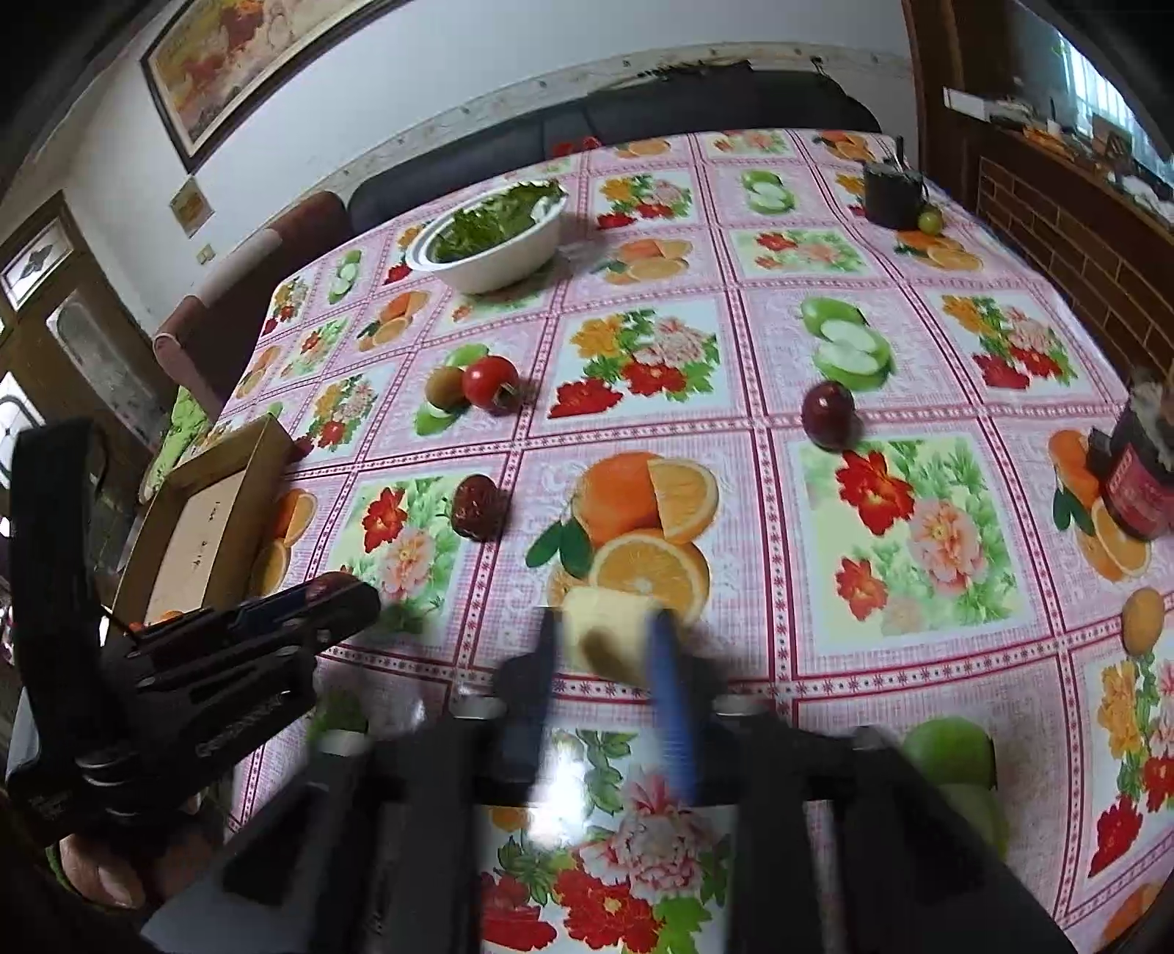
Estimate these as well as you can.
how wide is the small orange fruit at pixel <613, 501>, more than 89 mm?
No
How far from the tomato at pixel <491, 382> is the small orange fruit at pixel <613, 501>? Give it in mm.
101 mm
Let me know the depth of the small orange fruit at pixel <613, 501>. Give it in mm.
197 mm
